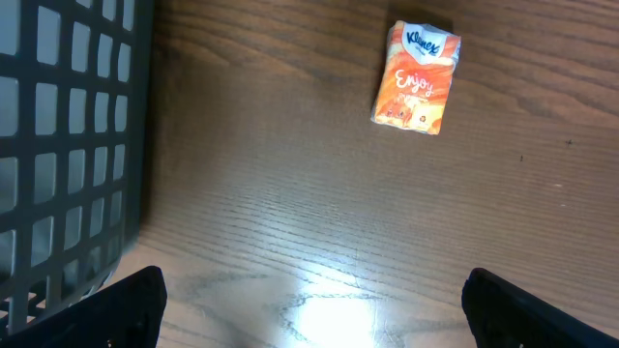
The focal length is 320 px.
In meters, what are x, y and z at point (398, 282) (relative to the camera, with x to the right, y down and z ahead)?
(0.078, 0.098, 0.283)

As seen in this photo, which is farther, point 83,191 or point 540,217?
point 540,217

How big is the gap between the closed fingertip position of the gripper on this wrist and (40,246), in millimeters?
165

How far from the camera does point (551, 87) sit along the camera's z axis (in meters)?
0.250

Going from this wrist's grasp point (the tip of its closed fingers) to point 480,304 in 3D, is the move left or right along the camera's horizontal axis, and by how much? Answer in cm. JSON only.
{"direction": "right", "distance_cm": 4.8}

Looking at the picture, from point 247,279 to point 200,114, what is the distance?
0.158 m

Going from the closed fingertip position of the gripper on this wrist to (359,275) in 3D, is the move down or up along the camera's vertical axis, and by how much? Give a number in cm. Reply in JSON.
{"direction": "down", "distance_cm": 5.9}

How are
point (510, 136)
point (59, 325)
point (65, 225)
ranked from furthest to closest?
point (510, 136)
point (65, 225)
point (59, 325)

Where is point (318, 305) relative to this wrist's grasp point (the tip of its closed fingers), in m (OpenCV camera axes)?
(0.007, 0.089, 0.198)

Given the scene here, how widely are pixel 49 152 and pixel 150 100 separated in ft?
0.409

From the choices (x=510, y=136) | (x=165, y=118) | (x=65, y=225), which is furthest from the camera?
(x=165, y=118)

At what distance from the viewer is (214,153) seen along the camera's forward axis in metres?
0.280

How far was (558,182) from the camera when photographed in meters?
0.259

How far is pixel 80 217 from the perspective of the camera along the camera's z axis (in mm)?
198

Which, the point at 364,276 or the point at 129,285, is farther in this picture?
the point at 364,276

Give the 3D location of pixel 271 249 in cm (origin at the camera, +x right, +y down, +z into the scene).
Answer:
(-3.8, 7.0, 28.9)

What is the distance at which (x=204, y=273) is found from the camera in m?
0.298

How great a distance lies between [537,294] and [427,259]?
0.329 ft

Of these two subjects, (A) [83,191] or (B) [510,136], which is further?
(B) [510,136]

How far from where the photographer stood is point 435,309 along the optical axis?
284 mm

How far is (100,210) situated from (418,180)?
0.245 metres

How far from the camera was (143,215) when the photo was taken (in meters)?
0.295

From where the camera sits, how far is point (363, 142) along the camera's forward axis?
0.881 feet

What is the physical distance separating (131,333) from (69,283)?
158 mm

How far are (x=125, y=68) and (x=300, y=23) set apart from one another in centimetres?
13.8

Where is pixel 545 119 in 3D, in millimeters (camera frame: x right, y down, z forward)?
(190, -45, 253)

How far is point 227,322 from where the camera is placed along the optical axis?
0.303m
